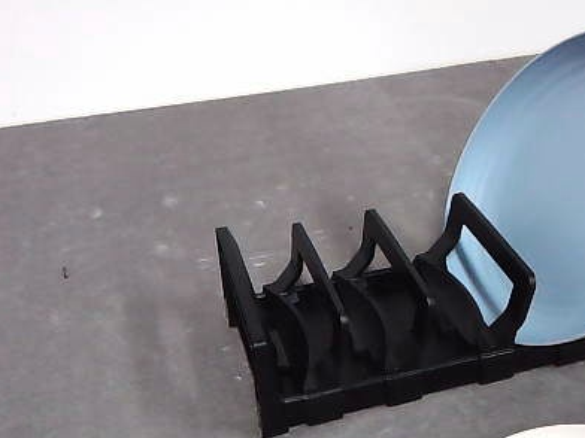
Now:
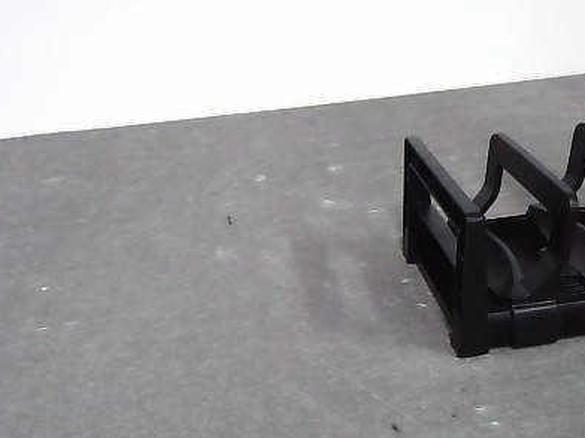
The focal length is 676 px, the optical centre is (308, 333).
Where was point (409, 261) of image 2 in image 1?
[231, 324]
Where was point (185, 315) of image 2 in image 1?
[21, 399]
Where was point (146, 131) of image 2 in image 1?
out of view
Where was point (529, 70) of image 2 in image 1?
[362, 68]
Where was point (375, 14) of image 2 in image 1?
[207, 18]
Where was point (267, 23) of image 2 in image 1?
[96, 28]
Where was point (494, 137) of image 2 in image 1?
[296, 226]
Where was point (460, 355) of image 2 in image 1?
[264, 436]
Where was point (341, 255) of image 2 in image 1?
[170, 317]
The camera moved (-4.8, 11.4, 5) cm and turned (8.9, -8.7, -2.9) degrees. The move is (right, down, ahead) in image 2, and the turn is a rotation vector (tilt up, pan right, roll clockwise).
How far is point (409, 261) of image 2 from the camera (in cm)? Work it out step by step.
Same point in image 1: (231, 324)
Lens distortion: small
Corrected for the turn = (231, 324) rotated by (-8.9, 8.7, 2.9) degrees = (332, 428)
Parallax in y = 428 - 261 = 167 px
Pixels from centre = 428 - 333 = 95 px
Depth = (focal length * move down - pixels from centre * move ahead) / parallax = (676 * 11.4 - 95 * 5) / 167 = (7706.4 - 475) / 167 = 7231.4 / 167 = 43.3 cm
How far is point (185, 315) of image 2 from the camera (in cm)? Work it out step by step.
Same point in image 1: (21, 399)
Lens distortion: small
Corrected for the turn = (21, 399) rotated by (-8.9, 8.7, 2.9) degrees = (125, 490)
Parallax in y = 490 - 315 = 175 px
Pixels from centre = 490 - 333 = 157 px
Depth = (focal length * move down - pixels from centre * move ahead) / parallax = (676 * 11.4 - 157 * 5) / 175 = (7706.4 - 785) / 175 = 6921.4 / 175 = 39.6 cm
